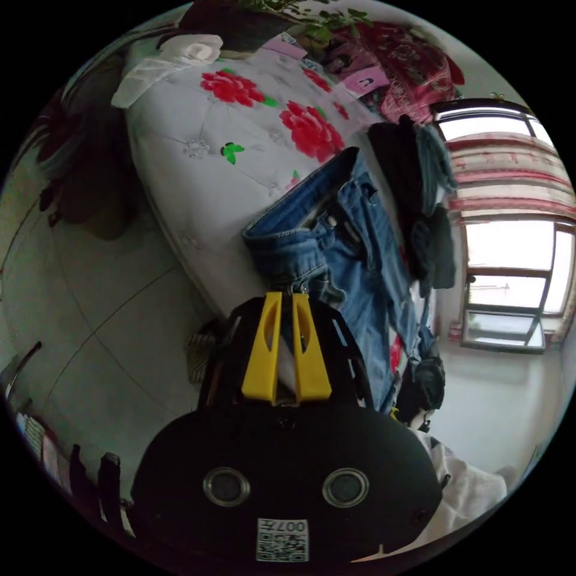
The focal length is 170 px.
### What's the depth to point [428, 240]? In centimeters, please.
The depth is 52.3 cm.

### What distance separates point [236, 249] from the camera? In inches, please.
7.3 in from the camera.

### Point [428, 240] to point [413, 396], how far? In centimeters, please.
About 72.3 cm.

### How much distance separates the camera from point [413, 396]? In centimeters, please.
Its depth is about 60.0 cm.

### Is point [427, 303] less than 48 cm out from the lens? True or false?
false

